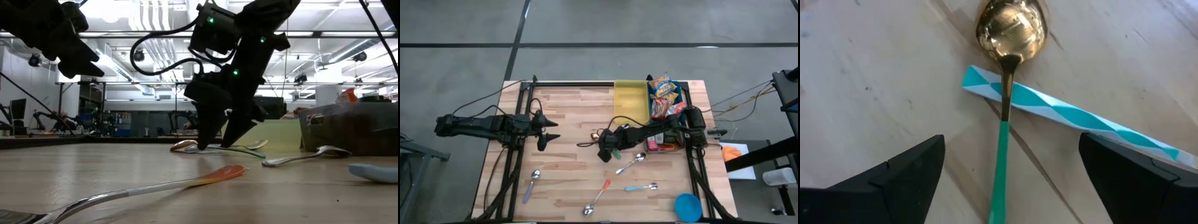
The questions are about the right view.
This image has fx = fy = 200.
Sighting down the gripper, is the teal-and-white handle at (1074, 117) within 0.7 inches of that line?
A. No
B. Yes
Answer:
A.
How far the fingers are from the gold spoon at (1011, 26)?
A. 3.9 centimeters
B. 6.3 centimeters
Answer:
B.
